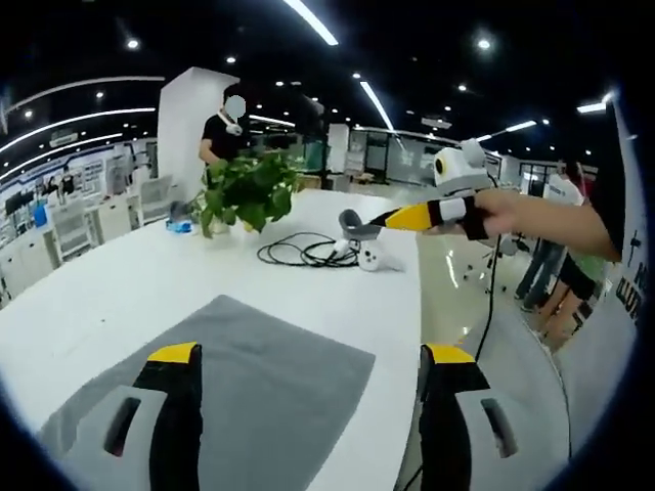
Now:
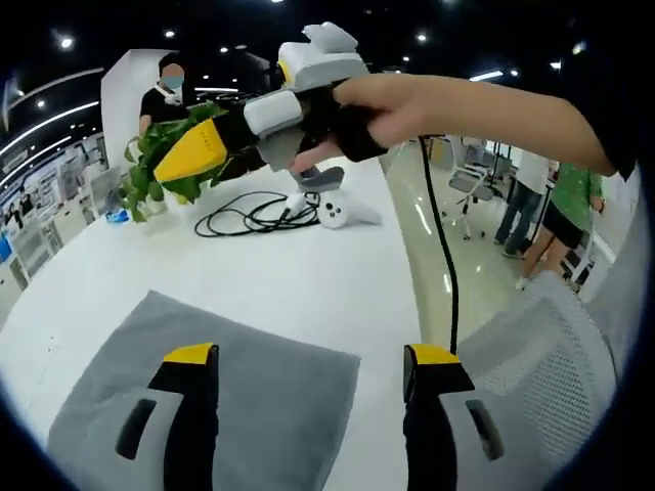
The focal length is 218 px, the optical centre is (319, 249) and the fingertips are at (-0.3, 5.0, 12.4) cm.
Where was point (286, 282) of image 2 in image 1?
[331, 304]
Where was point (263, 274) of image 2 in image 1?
[315, 296]
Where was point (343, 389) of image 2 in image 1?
[358, 378]
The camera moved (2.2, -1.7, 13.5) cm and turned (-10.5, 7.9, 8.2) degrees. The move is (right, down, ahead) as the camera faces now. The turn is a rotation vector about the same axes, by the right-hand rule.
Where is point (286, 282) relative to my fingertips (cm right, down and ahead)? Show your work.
Match in image 1: (331, 304)
Lens distortion: small
Without the rotation = (331, 304) rotated by (10.5, -7.9, -8.2) degrees = (306, 263)
Shift in x = 306 - 286 = 20 px
Pixels from centre = 306 - 319 = -13 px
Depth = (focal length · move right - pixels from centre · move ahead) / shift = (218 · 2.2 - (-13) · 13.5) / 20 = (479.6 - (-175.5)) / 20 = 655.1 / 20 = 32.8 cm
Right of the camera ≈ -5.2 cm
Down from the camera ≈ 5.2 cm
From the fingertips = (right, down, depth) - fingertips = (-5.2, 5.2, 32.8) - (-0.3, 5.0, 12.4) = (-4.9, 0.2, 20.4) cm
Between the fingers? no
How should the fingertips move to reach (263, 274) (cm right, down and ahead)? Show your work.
Match in image 1: (315, 296)
Lens distortion: small
Without the rotation = (315, 296) rotated by (10.5, -7.9, -8.2) degrees = (289, 258)
Shift in x = 289 - 263 = 26 px
Pixels from centre = 289 - 319 = -30 px
Depth = (focal length · move right - pixels from centre · move ahead) / shift = (218 · 2.2 - (-30) · 13.5) / 26 = (479.6 - (-405)) / 26 = 884.6 / 26 = 34.0 cm
Right of the camera ≈ -9.0 cm
Down from the camera ≈ 4.1 cm
From the fingertips = (right, down, depth) - fingertips = (-9.0, 4.1, 34.0) - (-0.3, 5.0, 12.4) = (-8.7, -0.9, 21.6) cm
Between the fingers? no
